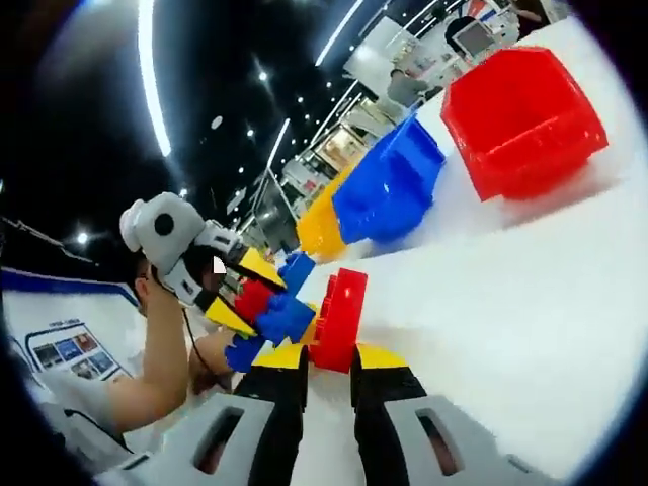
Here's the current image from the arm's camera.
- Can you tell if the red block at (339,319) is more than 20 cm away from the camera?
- no
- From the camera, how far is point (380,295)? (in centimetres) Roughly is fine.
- 19 cm
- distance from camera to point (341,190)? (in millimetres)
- 289 mm
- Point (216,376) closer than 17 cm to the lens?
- no
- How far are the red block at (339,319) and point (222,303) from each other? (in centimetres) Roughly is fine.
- 11 cm
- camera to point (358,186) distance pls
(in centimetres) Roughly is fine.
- 30 cm
